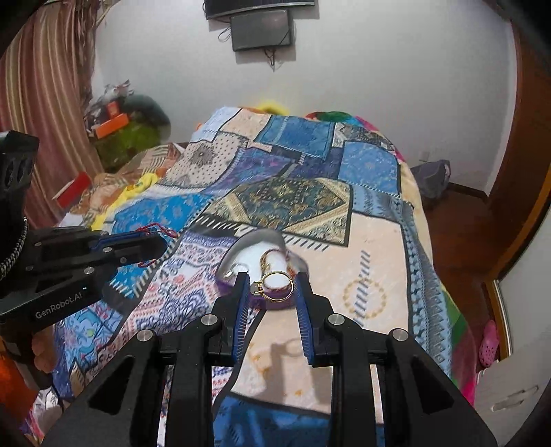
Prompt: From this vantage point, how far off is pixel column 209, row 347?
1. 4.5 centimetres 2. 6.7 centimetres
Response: 2.

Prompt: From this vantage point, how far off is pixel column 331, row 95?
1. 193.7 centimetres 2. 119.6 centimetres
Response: 2.

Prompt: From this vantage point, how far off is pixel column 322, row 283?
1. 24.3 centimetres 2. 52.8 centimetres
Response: 1.

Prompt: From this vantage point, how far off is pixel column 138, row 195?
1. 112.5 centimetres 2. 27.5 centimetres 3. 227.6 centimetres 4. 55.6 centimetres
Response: 4.

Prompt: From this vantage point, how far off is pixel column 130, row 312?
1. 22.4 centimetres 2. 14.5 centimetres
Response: 1.

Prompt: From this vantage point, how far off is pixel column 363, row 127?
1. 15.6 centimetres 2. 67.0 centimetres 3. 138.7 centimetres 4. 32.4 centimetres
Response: 2.

